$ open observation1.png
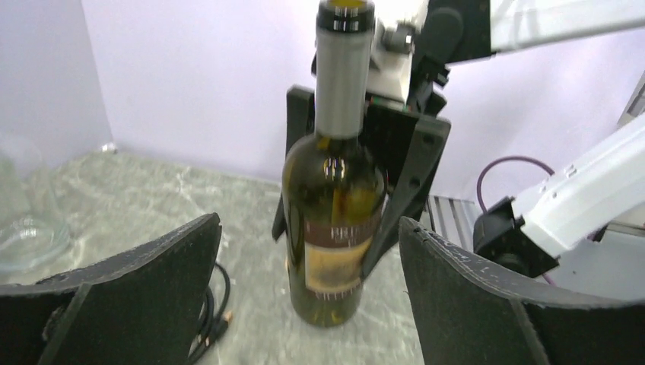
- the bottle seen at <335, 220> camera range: 21.4 cm
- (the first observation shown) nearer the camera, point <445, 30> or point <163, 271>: point <163, 271>
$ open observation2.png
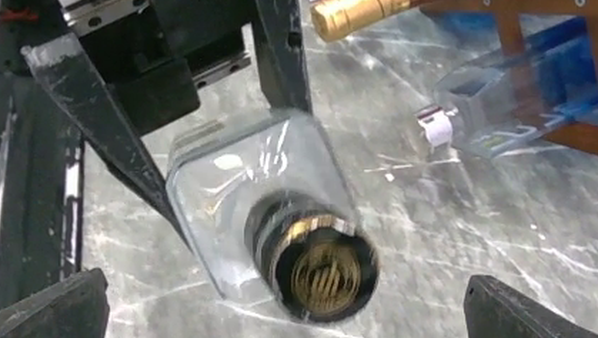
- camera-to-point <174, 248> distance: 49.1 cm
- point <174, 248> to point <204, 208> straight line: 27.1 cm
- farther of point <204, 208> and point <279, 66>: point <279, 66>
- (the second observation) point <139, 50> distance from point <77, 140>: 28.1 cm
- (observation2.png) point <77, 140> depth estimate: 54.4 cm
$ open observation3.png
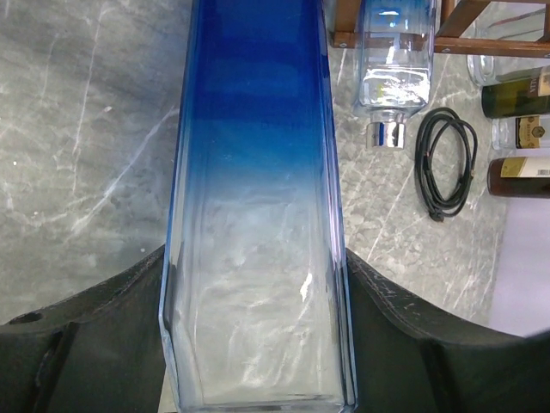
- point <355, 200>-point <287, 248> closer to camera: point <287, 248>
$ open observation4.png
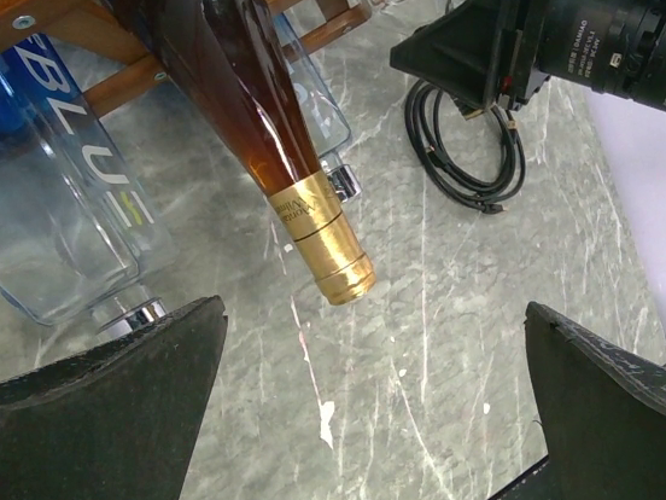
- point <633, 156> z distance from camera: 77.7 cm
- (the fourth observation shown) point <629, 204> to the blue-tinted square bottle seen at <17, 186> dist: 80.0 cm
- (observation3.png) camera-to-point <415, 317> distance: 7.9 cm
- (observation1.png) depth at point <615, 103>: 53.7 cm
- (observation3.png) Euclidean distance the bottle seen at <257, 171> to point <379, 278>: 5.5 cm
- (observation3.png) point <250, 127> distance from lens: 13.6 cm
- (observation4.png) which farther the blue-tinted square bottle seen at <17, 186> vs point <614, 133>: point <614, 133>
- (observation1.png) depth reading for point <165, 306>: 9.8 cm
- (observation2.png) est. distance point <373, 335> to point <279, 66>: 24.7 cm
